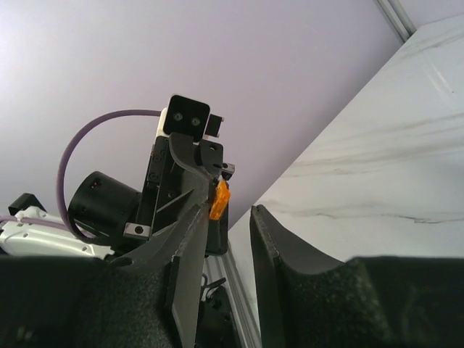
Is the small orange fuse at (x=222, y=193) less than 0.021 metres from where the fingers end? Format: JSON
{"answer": true}
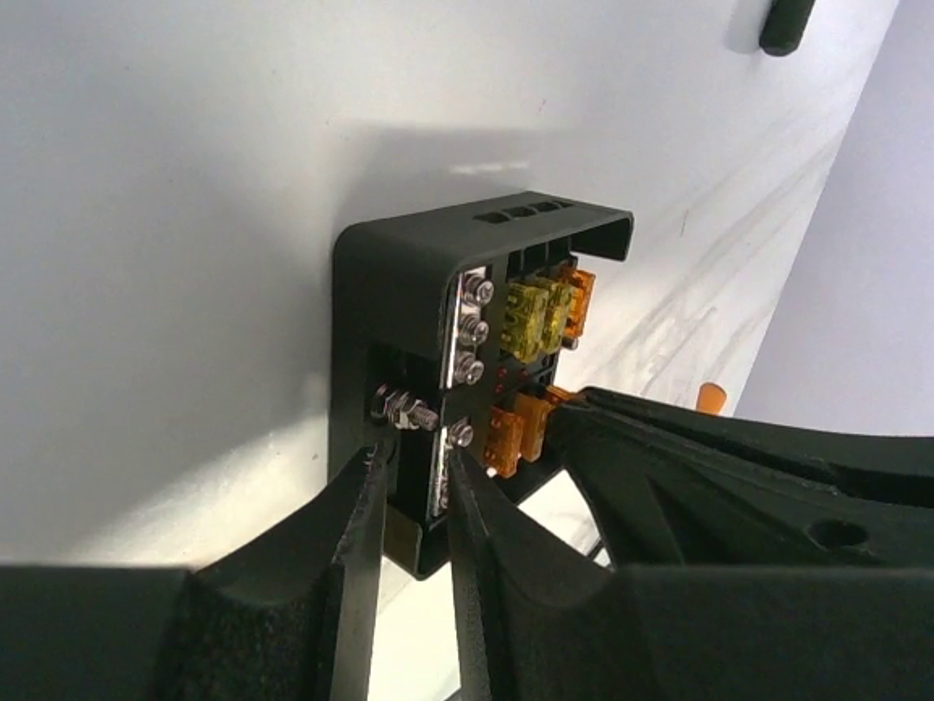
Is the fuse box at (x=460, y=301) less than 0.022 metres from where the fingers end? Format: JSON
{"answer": false}
